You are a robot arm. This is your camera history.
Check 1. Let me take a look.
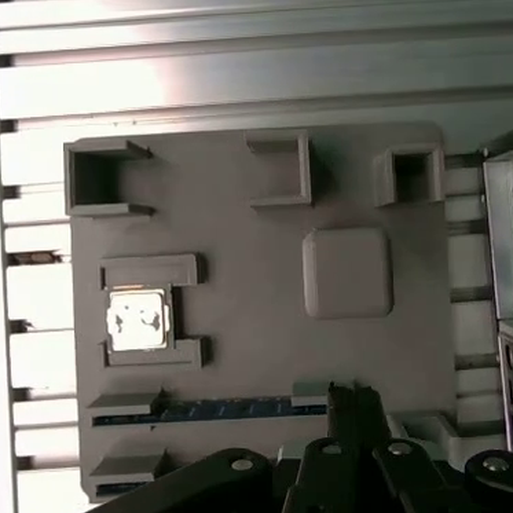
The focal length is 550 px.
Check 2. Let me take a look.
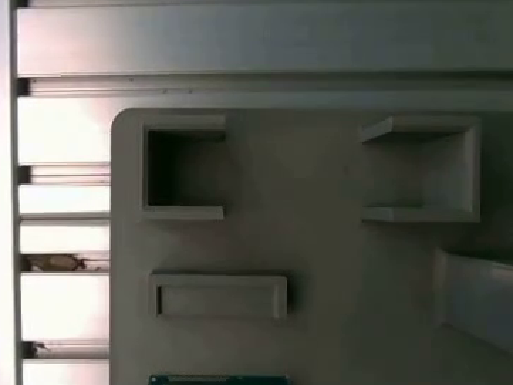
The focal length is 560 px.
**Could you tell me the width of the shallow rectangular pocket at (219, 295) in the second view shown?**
18 mm

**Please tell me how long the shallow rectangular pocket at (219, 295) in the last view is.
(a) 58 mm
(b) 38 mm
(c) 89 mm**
(a)

